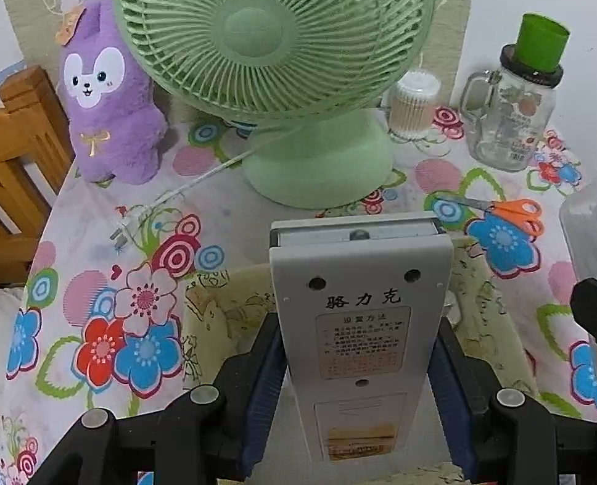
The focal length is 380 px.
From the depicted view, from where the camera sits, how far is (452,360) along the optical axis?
8.9 cm

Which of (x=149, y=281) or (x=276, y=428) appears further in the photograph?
(x=149, y=281)

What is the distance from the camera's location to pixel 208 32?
199 mm

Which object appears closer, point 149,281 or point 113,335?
point 113,335

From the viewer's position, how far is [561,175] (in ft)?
1.287

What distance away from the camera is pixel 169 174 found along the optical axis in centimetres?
43.6

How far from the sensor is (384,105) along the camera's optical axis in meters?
0.466

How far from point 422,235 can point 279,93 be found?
188mm

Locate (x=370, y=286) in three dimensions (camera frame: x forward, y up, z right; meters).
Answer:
(0.089, -0.011, 0.017)

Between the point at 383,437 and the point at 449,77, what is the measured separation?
469 mm

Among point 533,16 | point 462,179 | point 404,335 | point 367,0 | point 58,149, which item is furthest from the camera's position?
point 58,149

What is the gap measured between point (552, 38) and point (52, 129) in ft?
1.998

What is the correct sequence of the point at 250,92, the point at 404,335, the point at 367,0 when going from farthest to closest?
the point at 250,92 → the point at 367,0 → the point at 404,335

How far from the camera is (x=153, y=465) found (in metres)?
0.071

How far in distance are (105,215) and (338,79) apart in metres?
0.318

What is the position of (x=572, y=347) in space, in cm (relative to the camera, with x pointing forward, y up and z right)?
(27.1, -10.1, 24.5)

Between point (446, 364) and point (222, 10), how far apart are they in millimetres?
207

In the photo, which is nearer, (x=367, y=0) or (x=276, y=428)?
(x=367, y=0)

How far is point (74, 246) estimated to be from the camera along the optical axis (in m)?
0.384

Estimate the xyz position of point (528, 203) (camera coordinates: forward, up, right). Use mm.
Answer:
(371, 43, 259)

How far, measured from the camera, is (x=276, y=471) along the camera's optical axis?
241mm

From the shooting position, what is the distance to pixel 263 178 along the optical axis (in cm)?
40.6

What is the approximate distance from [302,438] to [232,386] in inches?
7.98
